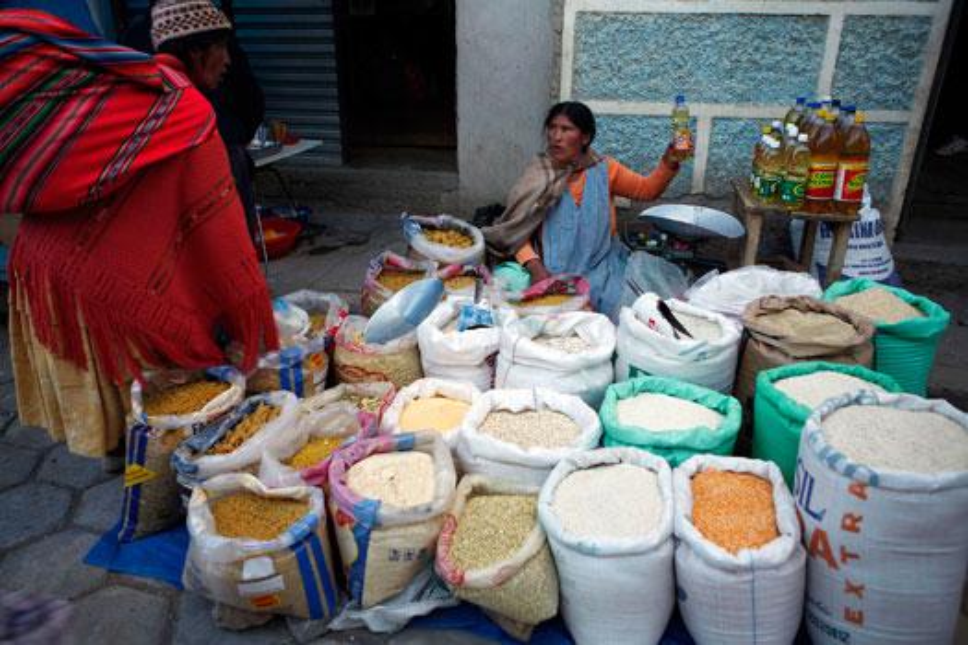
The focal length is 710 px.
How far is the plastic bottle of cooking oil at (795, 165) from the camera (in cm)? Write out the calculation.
Opposite edges: (800, 132), (790, 208)
Real span: about 35.3 cm
Span in pixels = sqrt((800 - 790)^2 + (208 - 132)^2) = 77 px
Depth = focal length * real span / span in pixels = 710 * 35.3 / 77 = 325.5 cm
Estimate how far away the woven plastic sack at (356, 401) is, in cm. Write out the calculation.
Opposite edges: (302, 403), (390, 403)
Real span: about 34.5 cm
Span in pixels = 390 - 302 = 88 px
Depth = focal length * real span / span in pixels = 710 * 34.5 / 88 = 278.4 cm
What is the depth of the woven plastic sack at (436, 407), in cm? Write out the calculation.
Opposite edges: (380, 428), (480, 393)
Real span: about 40.8 cm
Span in pixels = sqrt((480 - 380)^2 + (428 - 393)^2) = 106 px
Depth = focal length * real span / span in pixels = 710 * 40.8 / 106 = 273.3 cm
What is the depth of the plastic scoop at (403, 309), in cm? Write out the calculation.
Opposite edges: (366, 342), (442, 280)
Real span: about 41.9 cm
Span in pixels = sqrt((442 - 366)^2 + (342 - 280)^2) = 98 px
Depth = focal length * real span / span in pixels = 710 * 41.9 / 98 = 303.6 cm
